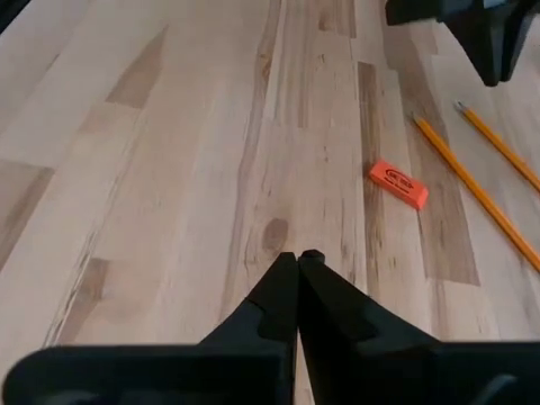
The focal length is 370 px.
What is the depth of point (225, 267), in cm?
23.0
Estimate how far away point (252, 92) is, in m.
0.319
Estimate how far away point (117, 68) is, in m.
0.304
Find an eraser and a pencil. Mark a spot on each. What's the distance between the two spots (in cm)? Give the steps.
Eraser: at (405, 187), depth ≈ 28.5 cm
Pencil: at (510, 230), depth ≈ 28.7 cm
Gap in the image plane ≈ 9.0 cm
Depth gap = 28.7 - 28.5 = 0.2 cm
Total distance = √(gap in the image plane² + depth gap²) = √(9.0² + 0.2²) = 9.0 cm
